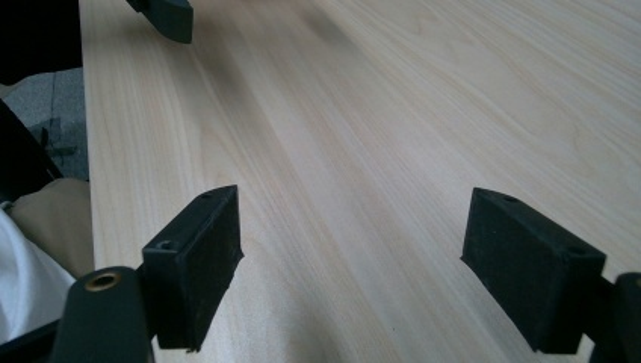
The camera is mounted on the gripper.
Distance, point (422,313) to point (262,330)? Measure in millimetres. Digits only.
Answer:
64
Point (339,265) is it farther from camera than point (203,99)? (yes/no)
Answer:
no
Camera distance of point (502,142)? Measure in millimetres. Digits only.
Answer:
176
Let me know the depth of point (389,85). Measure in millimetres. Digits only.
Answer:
210
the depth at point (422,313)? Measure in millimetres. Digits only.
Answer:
130
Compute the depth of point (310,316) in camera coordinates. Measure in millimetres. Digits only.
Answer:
133
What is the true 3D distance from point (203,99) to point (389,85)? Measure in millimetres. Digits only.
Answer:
122
